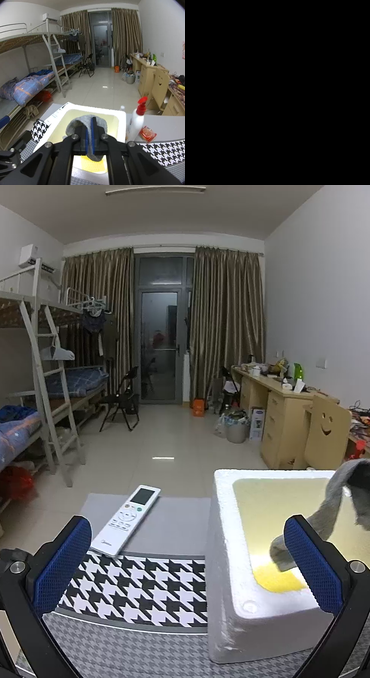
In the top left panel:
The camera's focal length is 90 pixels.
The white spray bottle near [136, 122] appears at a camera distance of 8.6 inches.
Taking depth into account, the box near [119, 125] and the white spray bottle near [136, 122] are 3.0 inches apart.
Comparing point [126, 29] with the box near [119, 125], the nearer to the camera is the box near [119, 125].
